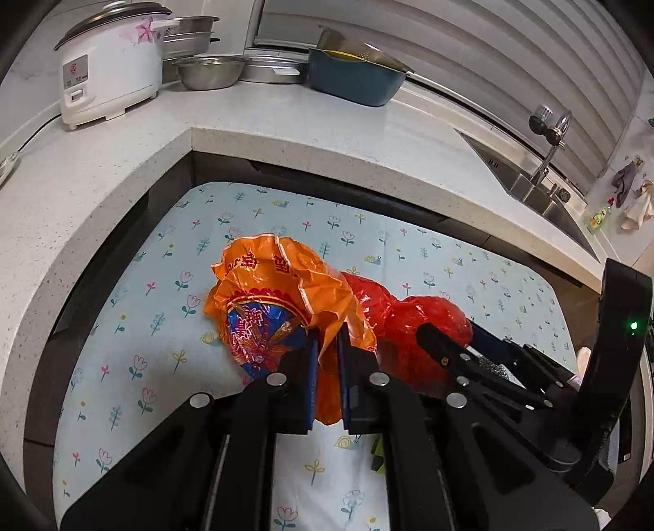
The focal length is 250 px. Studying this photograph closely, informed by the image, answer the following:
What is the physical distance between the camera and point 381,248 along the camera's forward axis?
301 millimetres

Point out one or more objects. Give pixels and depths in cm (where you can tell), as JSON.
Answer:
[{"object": "orange plastic wrapper", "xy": [282, 294], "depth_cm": 15.6}, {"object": "red plastic bag", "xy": [393, 323], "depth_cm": 17.3}, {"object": "blue basin", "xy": [356, 80], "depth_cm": 44.7}, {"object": "flower-patterned cloth", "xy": [450, 262], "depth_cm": 31.6}, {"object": "faucet", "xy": [552, 143]}, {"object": "sink", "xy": [544, 196]}]

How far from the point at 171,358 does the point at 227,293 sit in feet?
0.27

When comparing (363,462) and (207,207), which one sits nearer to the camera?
(363,462)

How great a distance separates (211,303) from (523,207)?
1.815 feet

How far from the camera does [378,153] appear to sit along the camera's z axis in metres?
0.32

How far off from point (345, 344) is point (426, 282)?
0.665 feet

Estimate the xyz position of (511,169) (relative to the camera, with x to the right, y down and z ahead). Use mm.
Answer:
(669, -349, 685)

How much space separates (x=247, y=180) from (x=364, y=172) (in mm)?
165

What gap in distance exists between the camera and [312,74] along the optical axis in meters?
0.48

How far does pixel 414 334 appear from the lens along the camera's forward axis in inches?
6.56

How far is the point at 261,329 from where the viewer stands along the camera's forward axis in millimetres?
158

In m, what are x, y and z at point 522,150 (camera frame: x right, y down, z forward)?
(0.764, -0.451, 0.685)

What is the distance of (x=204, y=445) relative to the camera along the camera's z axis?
5.2 centimetres

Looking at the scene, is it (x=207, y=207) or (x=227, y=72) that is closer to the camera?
(x=207, y=207)

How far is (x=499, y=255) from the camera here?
0.38 meters

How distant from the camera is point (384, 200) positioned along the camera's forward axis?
1.107 ft

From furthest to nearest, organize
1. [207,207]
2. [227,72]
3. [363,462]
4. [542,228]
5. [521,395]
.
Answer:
1. [227,72]
2. [542,228]
3. [207,207]
4. [363,462]
5. [521,395]
